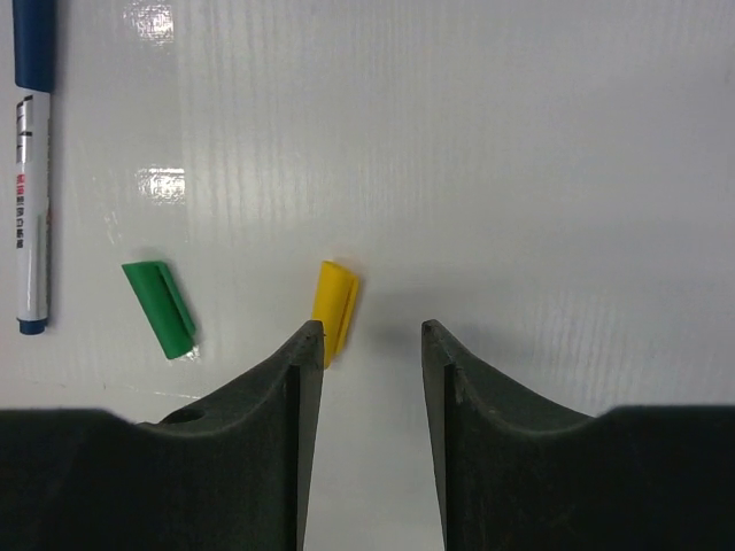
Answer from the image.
**Question:** If the gripper were directly over the green cap at pixel (162, 308) but should be over the yellow cap at pixel (335, 303), which way should it shift to correct the error, right or left?
**Answer:** right

**Question:** If the photo were flipped horizontally, which side would the green cap at pixel (162, 308) be on, right or left?
**Answer:** right

